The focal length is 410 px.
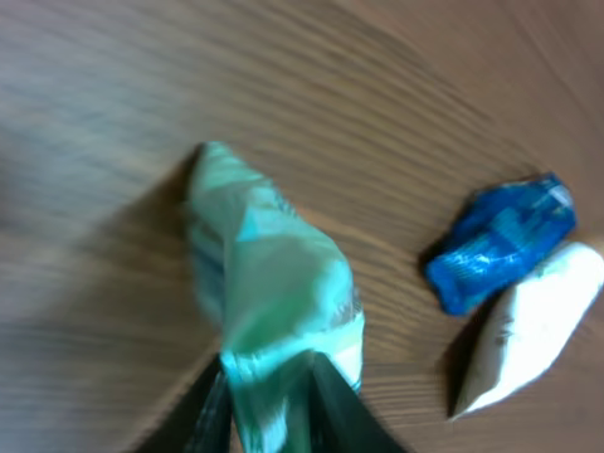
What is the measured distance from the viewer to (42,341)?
0.461 ft

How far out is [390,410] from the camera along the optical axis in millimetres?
273

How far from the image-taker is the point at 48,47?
0.135 m

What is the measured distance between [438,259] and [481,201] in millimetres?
67

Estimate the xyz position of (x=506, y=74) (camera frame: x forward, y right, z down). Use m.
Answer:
(0.339, 0.164, -0.122)

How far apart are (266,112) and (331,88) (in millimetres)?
46

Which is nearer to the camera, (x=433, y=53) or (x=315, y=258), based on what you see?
(x=315, y=258)

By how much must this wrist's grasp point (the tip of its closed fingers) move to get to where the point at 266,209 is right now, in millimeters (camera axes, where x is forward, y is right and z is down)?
(39, -4, -40)

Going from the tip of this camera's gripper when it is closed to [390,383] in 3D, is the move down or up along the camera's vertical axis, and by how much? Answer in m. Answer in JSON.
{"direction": "down", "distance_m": 0.068}

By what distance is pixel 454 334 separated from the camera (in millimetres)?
316

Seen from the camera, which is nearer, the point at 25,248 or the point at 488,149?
the point at 25,248

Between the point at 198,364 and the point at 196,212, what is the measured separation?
0.233 ft

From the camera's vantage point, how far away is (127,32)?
5.98 inches

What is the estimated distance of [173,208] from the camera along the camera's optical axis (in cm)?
16.9

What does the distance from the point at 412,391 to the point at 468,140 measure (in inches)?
7.29

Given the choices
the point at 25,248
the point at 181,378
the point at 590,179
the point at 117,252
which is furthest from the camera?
the point at 590,179

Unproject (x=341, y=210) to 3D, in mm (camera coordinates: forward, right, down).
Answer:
(232, 22, -9)

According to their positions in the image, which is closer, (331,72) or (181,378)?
(181,378)

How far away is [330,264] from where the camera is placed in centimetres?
11.1

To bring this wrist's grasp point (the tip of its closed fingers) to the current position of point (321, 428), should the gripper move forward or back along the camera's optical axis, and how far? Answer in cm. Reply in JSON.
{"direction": "back", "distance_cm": 2.0}

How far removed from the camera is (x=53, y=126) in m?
0.138

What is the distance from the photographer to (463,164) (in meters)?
0.308

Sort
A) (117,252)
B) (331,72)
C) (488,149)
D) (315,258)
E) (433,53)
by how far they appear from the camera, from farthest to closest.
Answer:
1. (488,149)
2. (433,53)
3. (331,72)
4. (117,252)
5. (315,258)

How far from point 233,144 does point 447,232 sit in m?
0.182

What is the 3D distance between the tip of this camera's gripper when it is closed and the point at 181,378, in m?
0.099

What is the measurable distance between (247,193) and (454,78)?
21.4 cm

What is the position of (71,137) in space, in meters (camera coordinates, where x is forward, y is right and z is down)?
(0.142, -0.084, -0.032)
